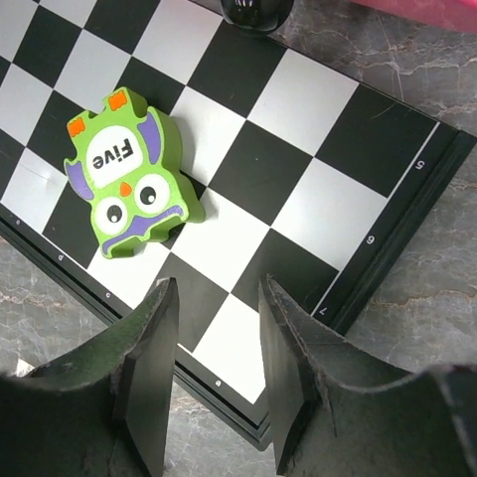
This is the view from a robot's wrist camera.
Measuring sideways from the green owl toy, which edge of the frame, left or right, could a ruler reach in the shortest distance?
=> Left
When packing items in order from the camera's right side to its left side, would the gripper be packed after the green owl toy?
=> No
